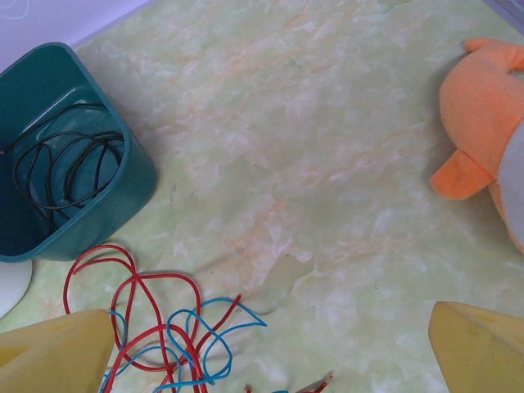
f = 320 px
Would the teal bin at (47,82) be cut away before the middle if you cropped the photo bit by bit from its right side?
No.
When listing objects in order starting from the image's right edge, does the orange plush toy at (481,97) come before or after the gripper?
Before.
Which side should I shove the teal bin at (47,82) from, right or left, so it slides out of the frame across the closer side edge?
Right.
Taking max over x of the image's centre point and the orange plush toy at (481,97), which would be picked, the centre or the object?
The object.
